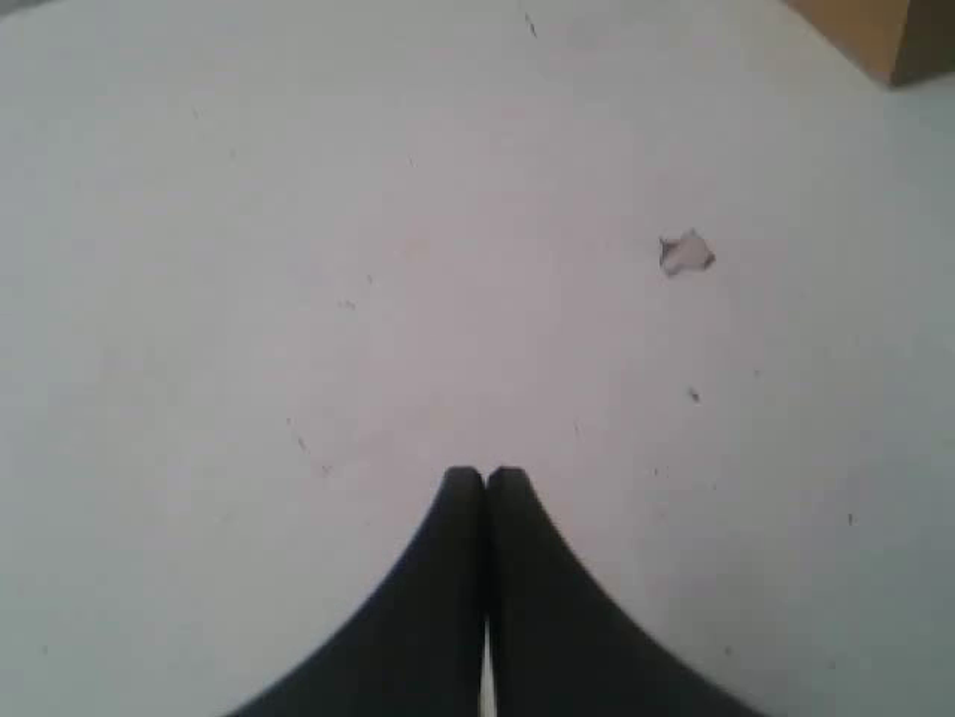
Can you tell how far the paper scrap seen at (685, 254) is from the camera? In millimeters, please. 280 millimeters.
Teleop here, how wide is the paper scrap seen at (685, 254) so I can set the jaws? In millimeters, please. 19 millimeters.
